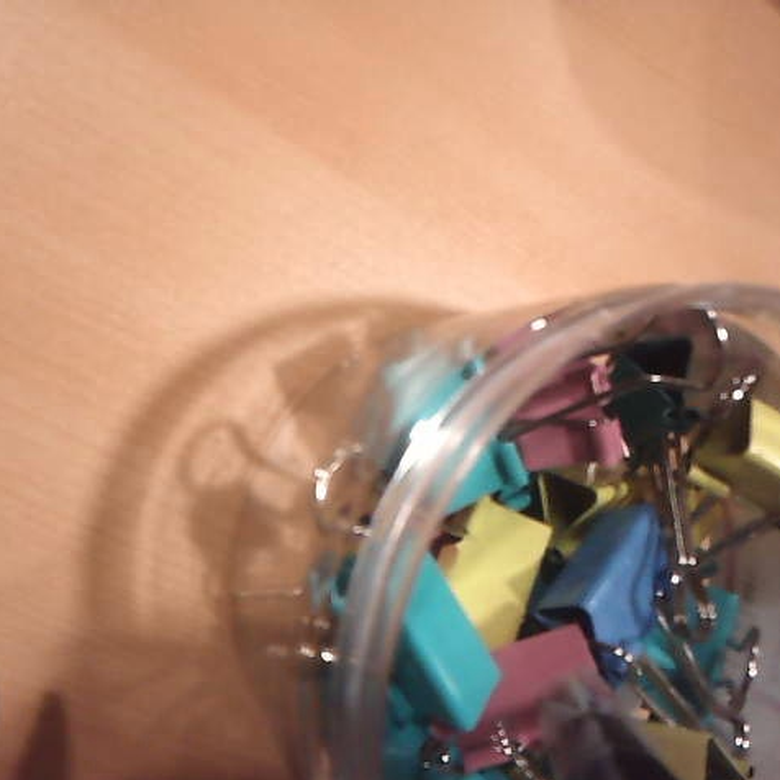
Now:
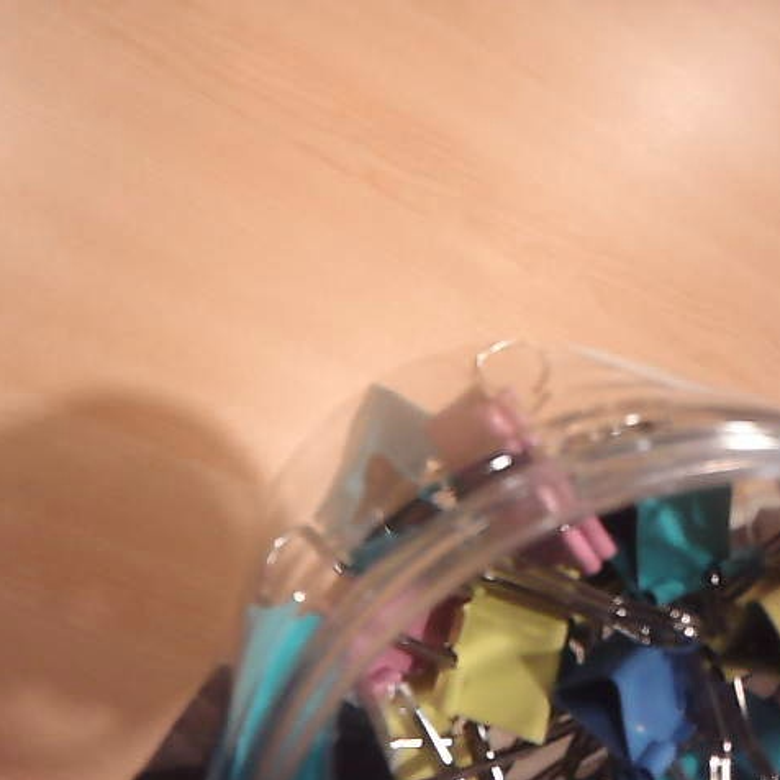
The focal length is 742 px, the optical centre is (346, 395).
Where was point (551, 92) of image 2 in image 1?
out of view
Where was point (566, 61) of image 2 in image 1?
out of view
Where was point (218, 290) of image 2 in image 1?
out of view
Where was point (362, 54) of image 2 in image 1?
out of view
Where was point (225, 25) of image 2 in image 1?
out of view
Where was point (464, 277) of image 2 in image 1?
out of view
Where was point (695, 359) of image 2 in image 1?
out of view
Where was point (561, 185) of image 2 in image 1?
out of view
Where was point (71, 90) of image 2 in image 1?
out of view
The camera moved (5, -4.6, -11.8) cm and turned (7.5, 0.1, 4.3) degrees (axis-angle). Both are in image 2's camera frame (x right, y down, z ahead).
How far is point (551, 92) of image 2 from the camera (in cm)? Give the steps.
Match in image 1: out of view, so can't triangulate
Depth by eye ≈ 32.5 cm
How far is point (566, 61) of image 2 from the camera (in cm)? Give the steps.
Match in image 1: out of view, so can't triangulate
Depth by eye ≈ 33.0 cm
